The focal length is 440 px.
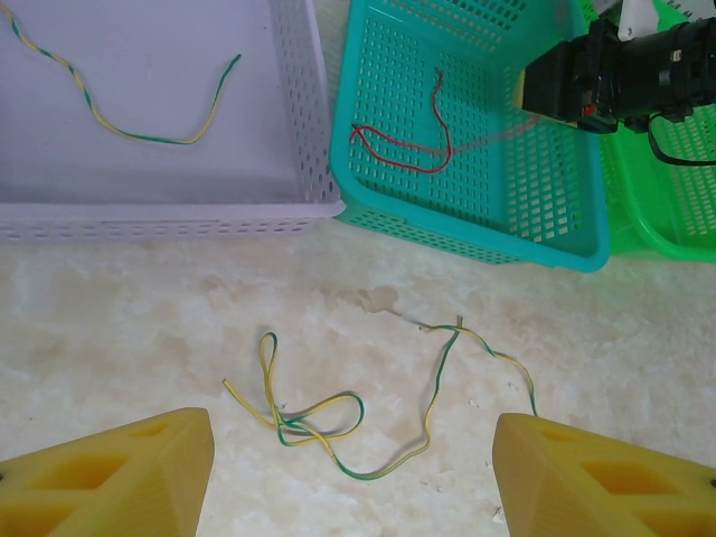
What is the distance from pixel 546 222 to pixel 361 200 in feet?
0.748

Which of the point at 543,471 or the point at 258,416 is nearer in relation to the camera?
the point at 543,471

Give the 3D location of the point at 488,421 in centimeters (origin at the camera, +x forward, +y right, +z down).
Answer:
(40.5, 12.7, 13.8)

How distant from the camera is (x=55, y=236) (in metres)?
0.296

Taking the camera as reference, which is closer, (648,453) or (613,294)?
(648,453)

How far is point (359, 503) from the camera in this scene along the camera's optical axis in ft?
1.113

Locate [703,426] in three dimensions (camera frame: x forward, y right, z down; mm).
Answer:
(516, 418, 183)

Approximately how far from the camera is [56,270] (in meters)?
0.308

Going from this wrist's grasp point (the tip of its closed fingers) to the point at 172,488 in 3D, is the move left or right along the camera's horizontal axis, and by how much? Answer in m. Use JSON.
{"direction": "left", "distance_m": 0.032}

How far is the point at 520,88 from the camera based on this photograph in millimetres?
383

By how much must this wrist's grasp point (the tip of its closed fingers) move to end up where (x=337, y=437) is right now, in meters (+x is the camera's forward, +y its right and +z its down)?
(0.249, -0.011, 0.095)

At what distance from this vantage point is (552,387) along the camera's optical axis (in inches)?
17.55

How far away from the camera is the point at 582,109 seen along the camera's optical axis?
335mm

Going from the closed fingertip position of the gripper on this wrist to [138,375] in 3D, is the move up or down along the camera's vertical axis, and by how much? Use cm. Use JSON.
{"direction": "down", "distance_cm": 3.8}

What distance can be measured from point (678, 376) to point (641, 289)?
0.365 ft

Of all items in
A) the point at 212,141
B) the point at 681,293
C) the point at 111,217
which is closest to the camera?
the point at 111,217

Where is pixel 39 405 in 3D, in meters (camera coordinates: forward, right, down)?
(0.281, -0.201, 0.086)

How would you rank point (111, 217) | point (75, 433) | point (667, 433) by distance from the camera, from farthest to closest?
point (667, 433), point (75, 433), point (111, 217)

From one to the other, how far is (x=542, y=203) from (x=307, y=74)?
0.261 m

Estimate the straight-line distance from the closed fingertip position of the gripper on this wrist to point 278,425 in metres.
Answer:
0.256

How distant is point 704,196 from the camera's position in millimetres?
586

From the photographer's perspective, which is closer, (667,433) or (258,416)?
(258,416)

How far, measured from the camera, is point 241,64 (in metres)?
0.414

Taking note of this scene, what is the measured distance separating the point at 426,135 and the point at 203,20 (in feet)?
0.817

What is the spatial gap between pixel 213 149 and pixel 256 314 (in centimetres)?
14.8

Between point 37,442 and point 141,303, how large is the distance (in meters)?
0.106

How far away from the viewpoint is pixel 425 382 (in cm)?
39.3
